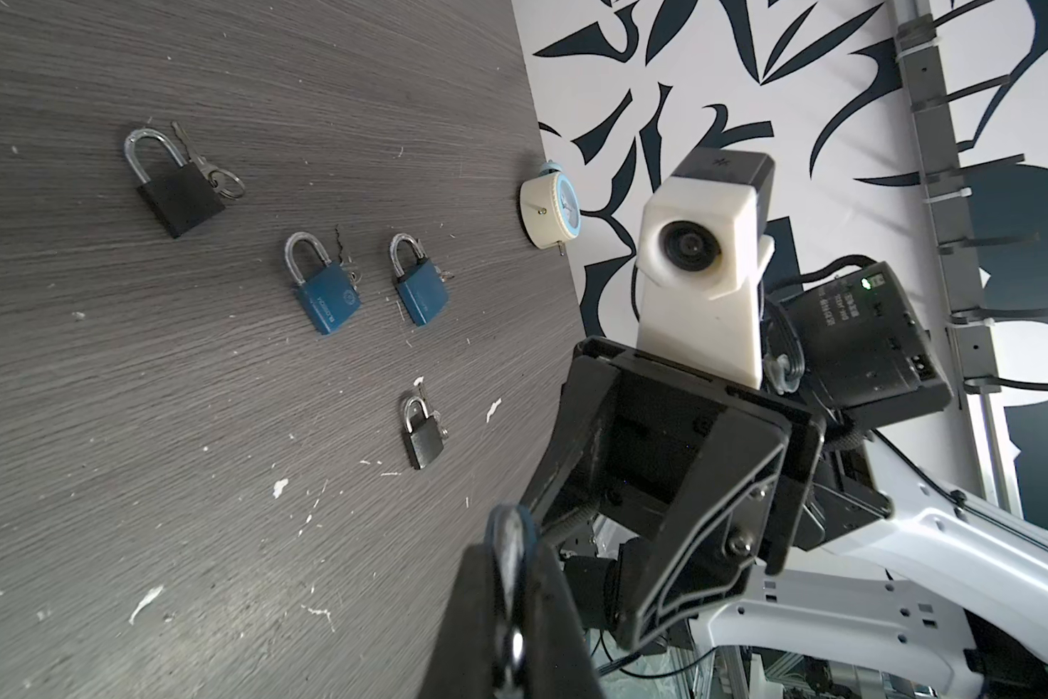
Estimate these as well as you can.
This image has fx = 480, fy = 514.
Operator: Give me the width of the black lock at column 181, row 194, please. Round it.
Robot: approximately 3 cm
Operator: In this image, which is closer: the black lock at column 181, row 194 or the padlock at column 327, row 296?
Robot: the black lock
